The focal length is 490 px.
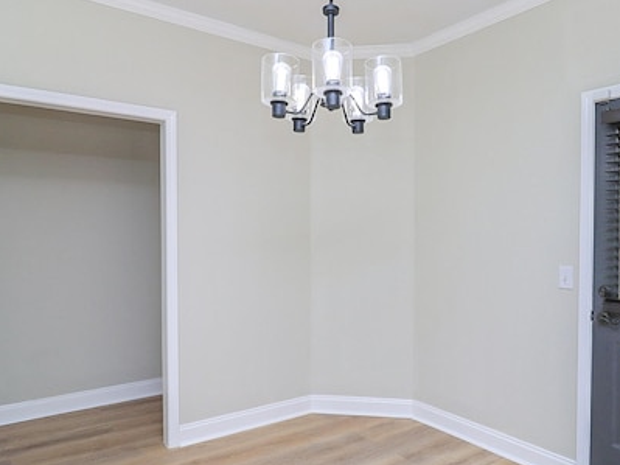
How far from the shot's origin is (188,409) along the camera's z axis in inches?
132

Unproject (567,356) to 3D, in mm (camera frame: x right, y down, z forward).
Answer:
(1506, 725, 2722)

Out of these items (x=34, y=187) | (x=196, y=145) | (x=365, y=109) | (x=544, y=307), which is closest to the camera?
(x=365, y=109)

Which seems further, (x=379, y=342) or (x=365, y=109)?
(x=379, y=342)

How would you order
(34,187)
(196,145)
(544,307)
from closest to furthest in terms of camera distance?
(544,307) < (196,145) < (34,187)

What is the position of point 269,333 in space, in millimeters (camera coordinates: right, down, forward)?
(-301, 775, 3735)

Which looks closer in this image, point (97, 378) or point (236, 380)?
point (236, 380)

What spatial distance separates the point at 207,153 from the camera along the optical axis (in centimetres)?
347

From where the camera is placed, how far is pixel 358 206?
386 centimetres

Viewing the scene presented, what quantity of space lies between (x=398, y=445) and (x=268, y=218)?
6.13 ft

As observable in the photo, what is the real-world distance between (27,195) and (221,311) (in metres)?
1.84

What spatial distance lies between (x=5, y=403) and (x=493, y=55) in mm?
4347

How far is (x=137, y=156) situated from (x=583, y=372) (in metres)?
3.86

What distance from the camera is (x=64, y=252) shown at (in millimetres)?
4141

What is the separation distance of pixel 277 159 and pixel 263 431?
202cm

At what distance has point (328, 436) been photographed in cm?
343

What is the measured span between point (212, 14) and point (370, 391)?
296 centimetres

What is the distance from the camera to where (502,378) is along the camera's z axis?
3.09 meters

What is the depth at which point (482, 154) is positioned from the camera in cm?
324

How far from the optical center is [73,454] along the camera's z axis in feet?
10.6

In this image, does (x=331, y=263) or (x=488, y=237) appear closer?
(x=488, y=237)

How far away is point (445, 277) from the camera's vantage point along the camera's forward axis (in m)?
3.50

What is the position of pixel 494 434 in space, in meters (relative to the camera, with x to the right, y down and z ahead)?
(1.23, 1.34, 3.11)
